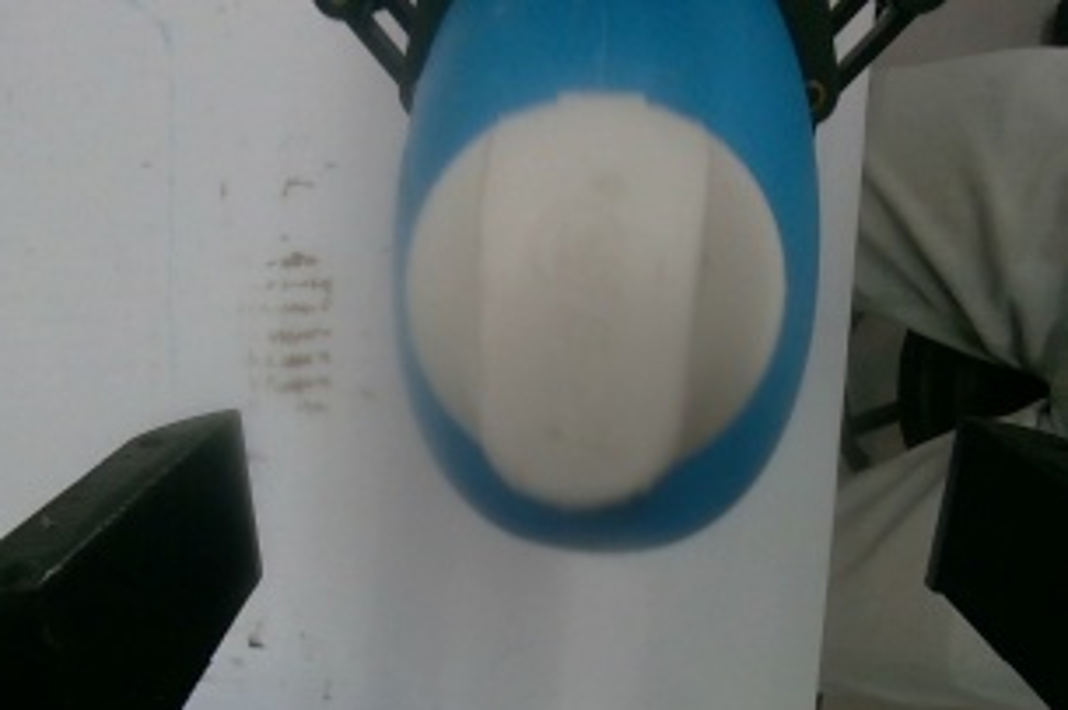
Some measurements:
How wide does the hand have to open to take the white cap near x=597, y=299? Approximately 3.4cm.
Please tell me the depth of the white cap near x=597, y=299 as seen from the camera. Close to 6.5cm.
